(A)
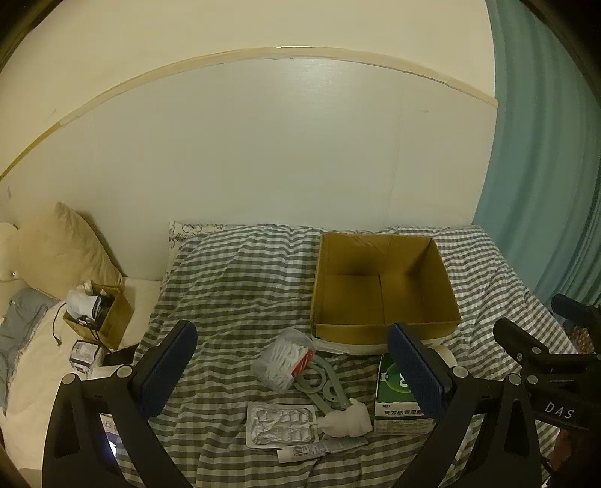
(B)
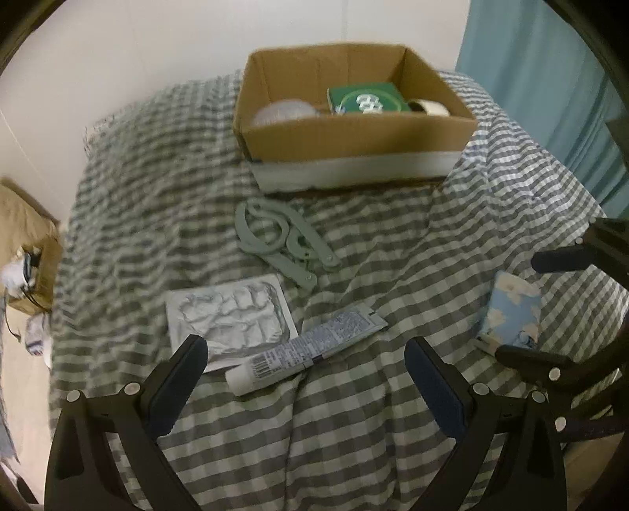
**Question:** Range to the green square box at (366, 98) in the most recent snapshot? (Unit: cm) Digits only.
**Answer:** 19.5

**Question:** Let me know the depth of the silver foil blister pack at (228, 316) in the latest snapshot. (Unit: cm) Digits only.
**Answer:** 17.5

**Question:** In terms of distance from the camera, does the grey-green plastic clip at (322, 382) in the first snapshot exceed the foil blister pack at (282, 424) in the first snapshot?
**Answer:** yes

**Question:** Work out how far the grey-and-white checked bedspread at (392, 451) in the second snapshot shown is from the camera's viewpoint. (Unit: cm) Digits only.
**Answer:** 12.3

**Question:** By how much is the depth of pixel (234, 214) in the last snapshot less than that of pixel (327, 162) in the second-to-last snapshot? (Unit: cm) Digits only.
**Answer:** 25.1

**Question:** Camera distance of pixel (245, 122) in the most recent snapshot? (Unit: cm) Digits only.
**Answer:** 17.6

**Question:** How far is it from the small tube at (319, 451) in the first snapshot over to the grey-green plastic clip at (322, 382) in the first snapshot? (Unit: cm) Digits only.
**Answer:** 10.9

